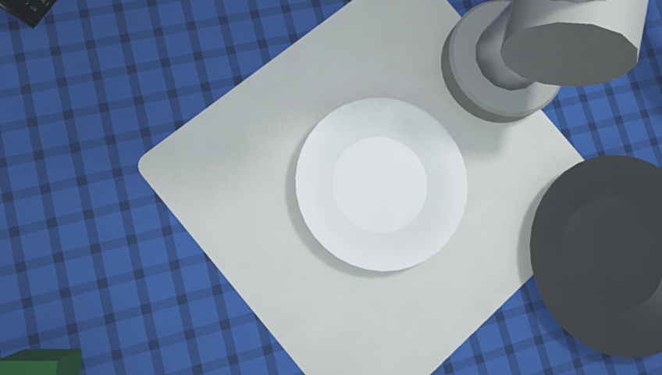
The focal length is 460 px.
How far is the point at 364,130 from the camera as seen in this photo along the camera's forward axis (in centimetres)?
53.3

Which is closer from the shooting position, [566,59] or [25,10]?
[566,59]

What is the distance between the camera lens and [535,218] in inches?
20.77

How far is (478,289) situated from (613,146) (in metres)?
0.25

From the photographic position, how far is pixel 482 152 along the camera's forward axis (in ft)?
1.82

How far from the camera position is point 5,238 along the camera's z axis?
0.48 metres

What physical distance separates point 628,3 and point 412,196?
269mm

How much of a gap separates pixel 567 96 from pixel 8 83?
650 millimetres

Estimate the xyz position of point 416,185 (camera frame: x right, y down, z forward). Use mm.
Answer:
(99, -2, 535)

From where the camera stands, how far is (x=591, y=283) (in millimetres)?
543

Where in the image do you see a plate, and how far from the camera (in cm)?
(603,254), 55.0 cm

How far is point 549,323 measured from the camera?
0.54m

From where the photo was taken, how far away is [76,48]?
0.52m

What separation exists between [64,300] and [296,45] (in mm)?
374

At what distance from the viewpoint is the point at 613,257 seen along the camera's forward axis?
0.55 m

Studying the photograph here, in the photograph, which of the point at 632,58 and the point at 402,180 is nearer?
the point at 632,58

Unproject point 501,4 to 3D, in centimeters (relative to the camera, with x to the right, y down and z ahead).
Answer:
(20.1, -21.6, 54.5)

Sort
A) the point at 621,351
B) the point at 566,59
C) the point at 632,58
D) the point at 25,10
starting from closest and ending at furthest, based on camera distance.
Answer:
the point at 632,58, the point at 566,59, the point at 25,10, the point at 621,351
